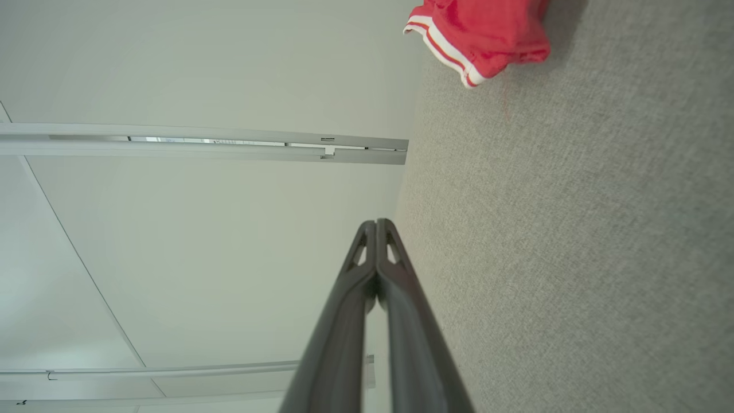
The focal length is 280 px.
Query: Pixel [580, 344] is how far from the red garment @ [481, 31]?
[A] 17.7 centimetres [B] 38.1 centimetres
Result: A
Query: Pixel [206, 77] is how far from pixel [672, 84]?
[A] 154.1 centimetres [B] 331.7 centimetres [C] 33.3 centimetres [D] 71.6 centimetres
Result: D
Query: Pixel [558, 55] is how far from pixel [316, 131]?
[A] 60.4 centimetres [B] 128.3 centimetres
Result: A
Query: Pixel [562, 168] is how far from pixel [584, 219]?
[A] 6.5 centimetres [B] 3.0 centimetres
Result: B
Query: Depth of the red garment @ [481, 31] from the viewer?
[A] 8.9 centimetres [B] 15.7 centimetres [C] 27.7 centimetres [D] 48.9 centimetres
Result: B
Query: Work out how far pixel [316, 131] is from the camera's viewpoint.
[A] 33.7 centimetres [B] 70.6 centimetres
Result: B
